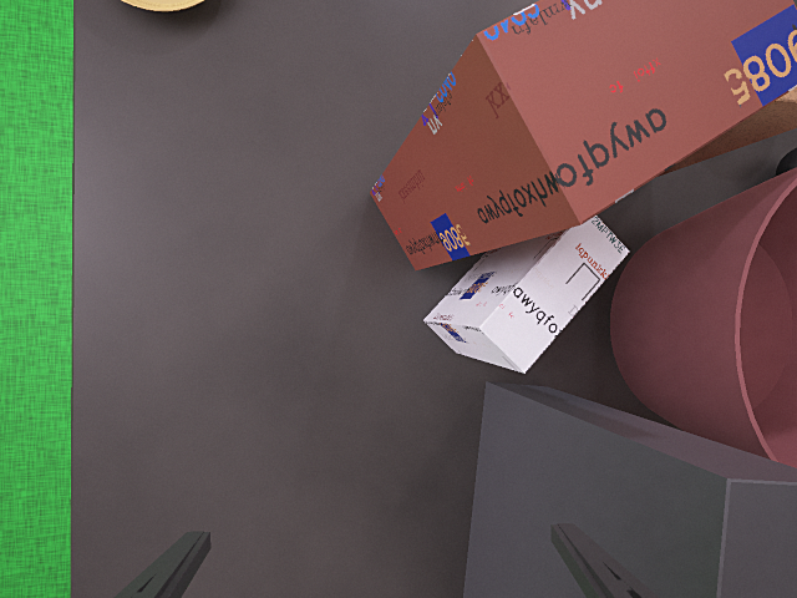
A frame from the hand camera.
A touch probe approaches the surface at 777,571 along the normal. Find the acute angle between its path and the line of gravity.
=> about 0°
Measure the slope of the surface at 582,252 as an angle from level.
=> about 0°
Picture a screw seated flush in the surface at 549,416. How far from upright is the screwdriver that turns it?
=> about 90°
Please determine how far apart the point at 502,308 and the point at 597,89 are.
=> about 0.13 m
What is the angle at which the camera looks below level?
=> about 79°
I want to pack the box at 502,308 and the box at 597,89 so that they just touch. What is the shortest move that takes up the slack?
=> about 0.01 m
